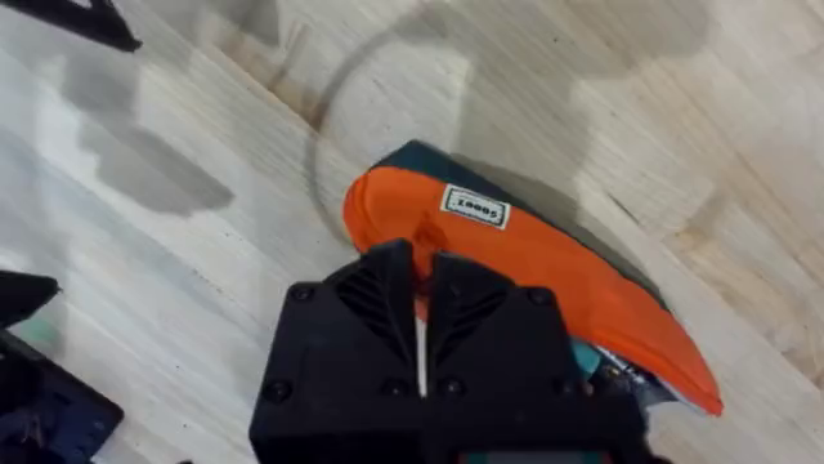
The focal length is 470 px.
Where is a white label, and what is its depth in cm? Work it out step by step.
Location: (461, 201)
Endpoints: (444, 196), (507, 216)
Apparent size = sqrt((507 - 444)**2 + (216 - 196)**2) = 66 px
Real size ~ 3.6 cm
Depth = focal length * real size / apparent size = 470 * 3.6 / 66 = 25.6 cm
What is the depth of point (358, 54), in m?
0.274
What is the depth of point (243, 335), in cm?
34.7
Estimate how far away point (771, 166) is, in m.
0.274
